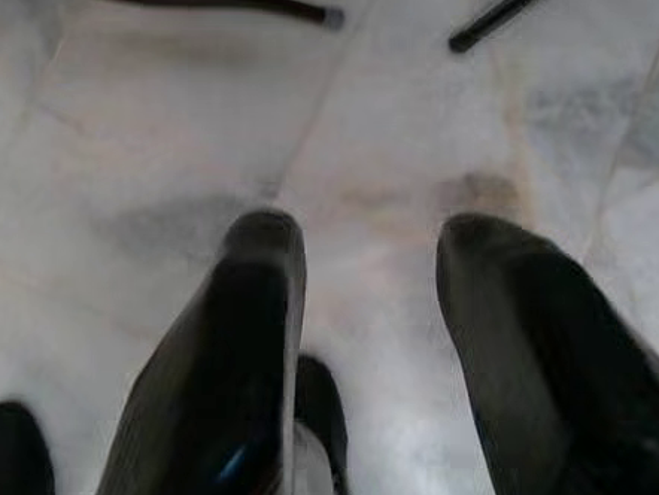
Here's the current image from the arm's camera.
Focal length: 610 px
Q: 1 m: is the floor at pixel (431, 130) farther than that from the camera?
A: no
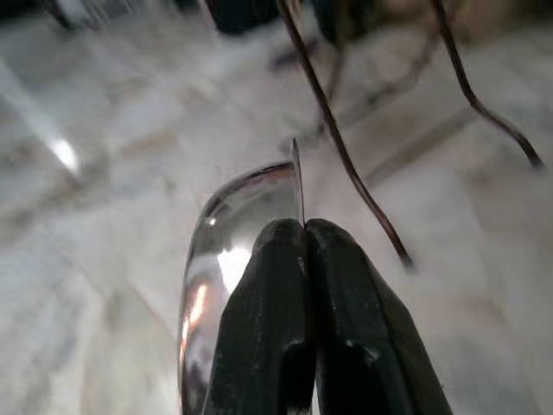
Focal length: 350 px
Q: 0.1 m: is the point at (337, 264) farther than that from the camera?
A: no
